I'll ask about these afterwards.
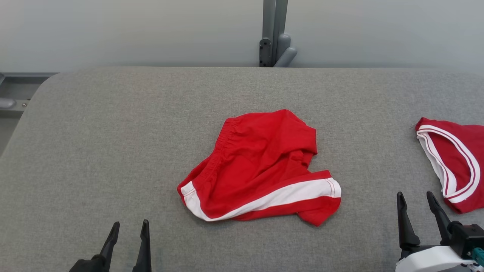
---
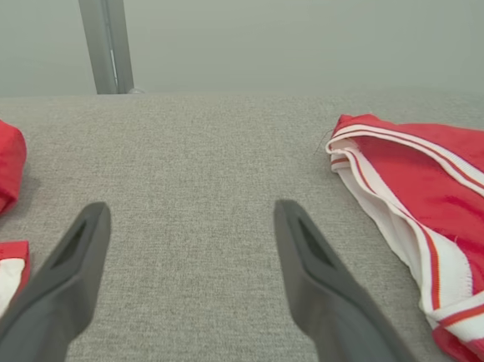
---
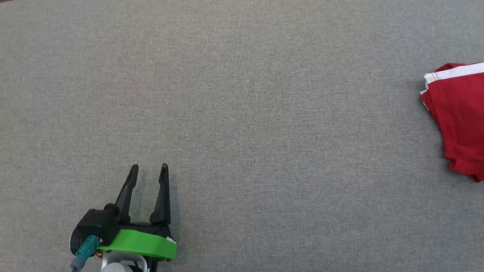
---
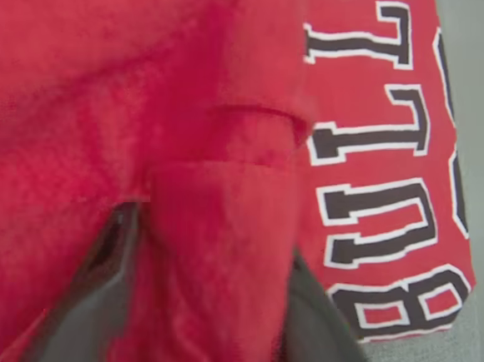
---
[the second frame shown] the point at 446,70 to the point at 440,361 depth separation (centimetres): 56
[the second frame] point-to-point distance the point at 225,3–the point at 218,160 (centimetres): 43
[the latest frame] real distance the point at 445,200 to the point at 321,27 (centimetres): 8
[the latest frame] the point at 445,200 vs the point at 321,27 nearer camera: point at 321,27
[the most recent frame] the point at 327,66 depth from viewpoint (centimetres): 13
